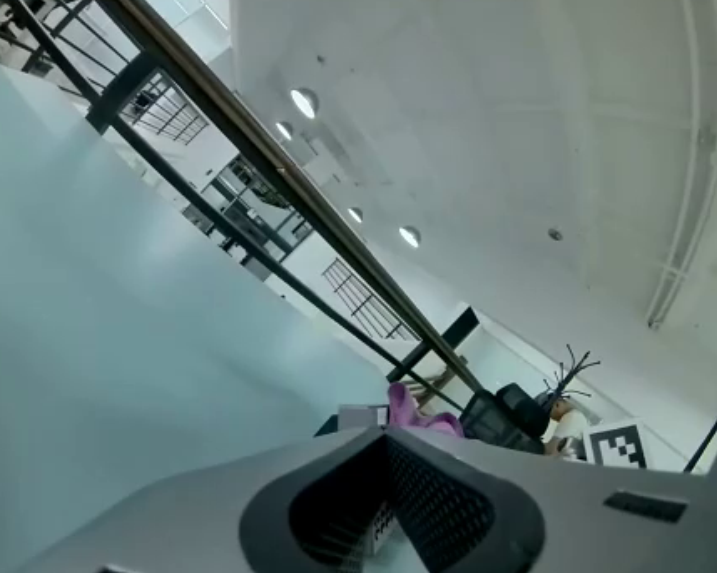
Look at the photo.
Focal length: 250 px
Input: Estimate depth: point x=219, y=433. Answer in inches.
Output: 7.6 in
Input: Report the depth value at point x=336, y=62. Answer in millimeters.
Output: 3219 mm
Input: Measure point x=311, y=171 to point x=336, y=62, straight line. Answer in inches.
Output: 109.4 in
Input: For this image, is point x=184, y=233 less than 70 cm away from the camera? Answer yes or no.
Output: yes
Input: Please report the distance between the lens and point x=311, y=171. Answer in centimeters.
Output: 580.0 cm
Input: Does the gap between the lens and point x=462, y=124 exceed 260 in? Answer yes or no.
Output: no
